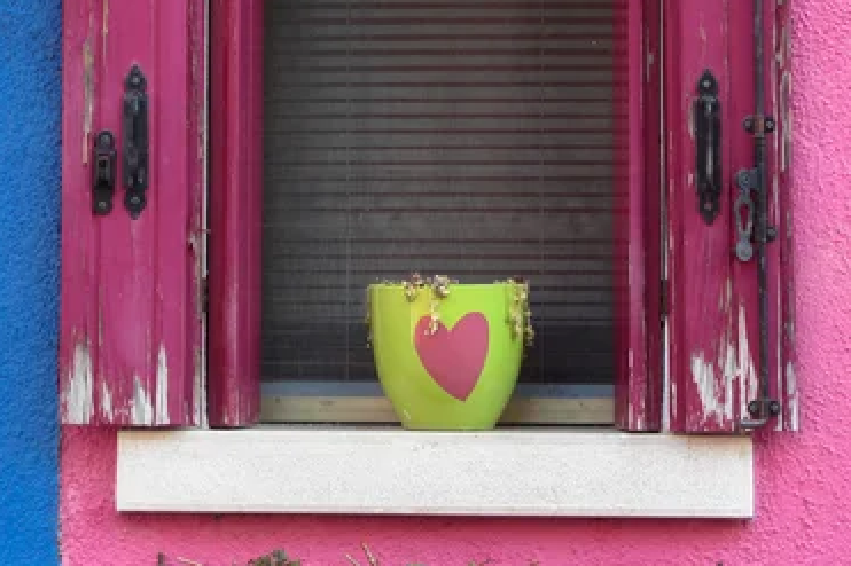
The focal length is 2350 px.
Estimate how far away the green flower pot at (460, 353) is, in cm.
455.1
